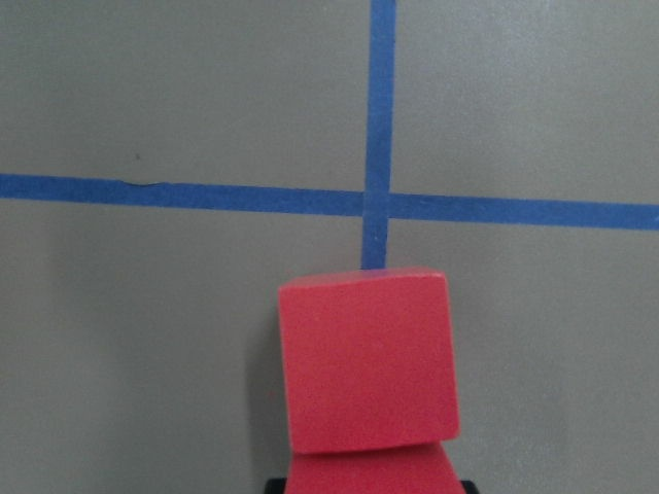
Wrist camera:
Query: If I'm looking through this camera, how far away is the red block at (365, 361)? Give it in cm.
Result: Approximately 14.0 centimetres.
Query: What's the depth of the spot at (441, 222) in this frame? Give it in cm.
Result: 18.8 centimetres from the camera.
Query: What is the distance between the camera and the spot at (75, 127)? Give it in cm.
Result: The camera is 19.3 centimetres from the spot at (75, 127).
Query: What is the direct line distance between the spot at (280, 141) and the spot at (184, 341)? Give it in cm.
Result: Just about 8.9 centimetres.
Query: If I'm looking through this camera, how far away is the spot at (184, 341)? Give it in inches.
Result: Roughly 7.6 inches from the viewpoint.
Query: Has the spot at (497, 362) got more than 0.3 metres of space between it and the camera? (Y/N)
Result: N
